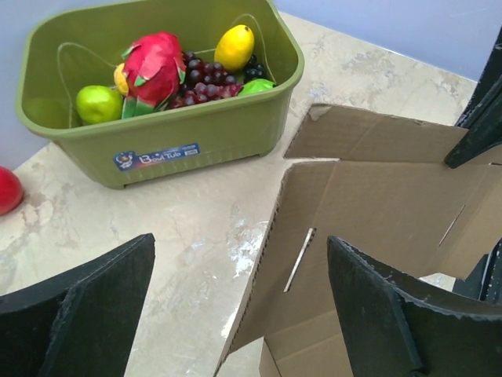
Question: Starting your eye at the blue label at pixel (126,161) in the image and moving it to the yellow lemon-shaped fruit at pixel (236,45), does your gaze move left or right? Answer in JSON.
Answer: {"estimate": "right"}

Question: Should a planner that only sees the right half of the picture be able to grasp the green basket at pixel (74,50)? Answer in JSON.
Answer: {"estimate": "no"}

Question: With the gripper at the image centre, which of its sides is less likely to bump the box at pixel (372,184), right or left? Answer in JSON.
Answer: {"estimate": "left"}

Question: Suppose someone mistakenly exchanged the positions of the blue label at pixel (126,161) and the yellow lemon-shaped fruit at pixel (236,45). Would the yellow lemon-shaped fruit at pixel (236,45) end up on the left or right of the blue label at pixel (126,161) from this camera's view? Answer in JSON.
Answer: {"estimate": "left"}

